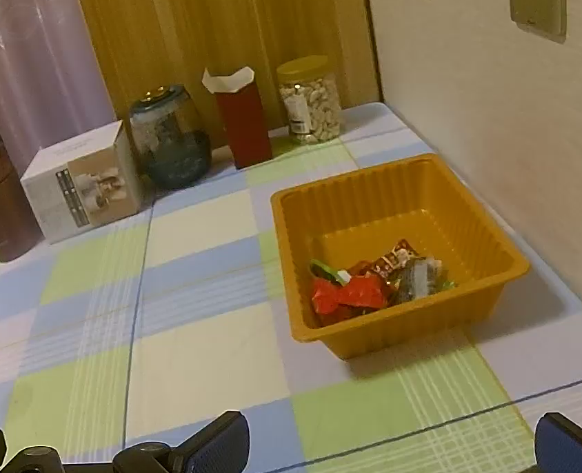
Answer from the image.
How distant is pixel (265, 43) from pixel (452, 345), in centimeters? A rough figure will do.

69 centimeters

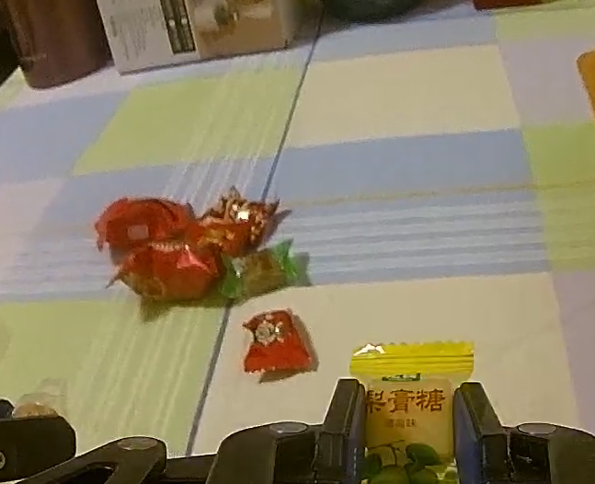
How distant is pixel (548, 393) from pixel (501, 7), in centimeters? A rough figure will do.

46 centimeters

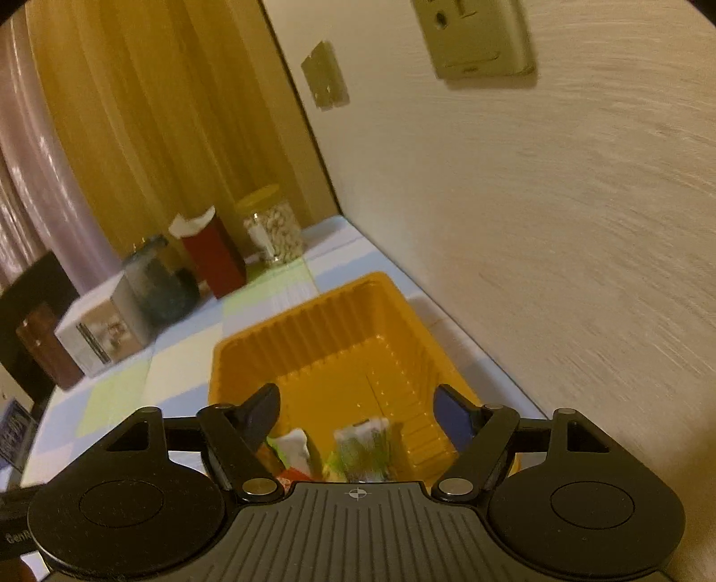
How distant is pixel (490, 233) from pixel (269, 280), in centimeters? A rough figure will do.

45 centimeters

